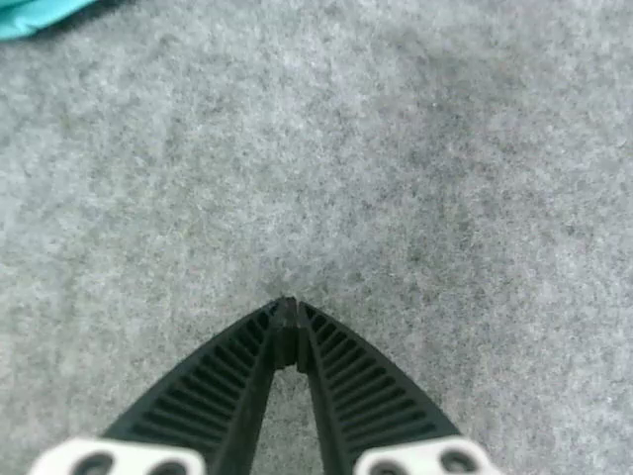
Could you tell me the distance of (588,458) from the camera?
0.152 metres

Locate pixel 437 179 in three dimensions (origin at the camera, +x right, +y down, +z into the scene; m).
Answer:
(0.036, -0.019, 0.146)

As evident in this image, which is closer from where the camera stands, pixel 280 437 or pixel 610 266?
pixel 280 437

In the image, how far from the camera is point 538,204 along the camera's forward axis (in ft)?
0.500

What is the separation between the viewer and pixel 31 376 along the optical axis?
0.401 ft

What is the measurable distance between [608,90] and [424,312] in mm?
104

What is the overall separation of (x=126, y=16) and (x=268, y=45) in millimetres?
41

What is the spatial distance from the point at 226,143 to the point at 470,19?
9.2 centimetres

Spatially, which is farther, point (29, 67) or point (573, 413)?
point (573, 413)

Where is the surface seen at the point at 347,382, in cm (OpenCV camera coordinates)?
(0.4, 3.0, 9.5)

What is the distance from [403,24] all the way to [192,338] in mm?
119

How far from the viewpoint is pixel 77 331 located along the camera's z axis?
0.125 meters

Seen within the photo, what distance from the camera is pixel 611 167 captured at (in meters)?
0.158

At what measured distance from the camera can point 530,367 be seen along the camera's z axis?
5.88 inches

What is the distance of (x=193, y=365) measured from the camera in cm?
9.6

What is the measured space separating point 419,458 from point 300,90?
0.108m

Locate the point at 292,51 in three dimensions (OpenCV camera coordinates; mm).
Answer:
(-11, -58, 138)

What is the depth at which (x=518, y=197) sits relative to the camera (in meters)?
0.151

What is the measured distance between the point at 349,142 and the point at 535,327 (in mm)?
88

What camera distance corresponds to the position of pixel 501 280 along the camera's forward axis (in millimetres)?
149

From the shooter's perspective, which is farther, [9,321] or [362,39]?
[362,39]
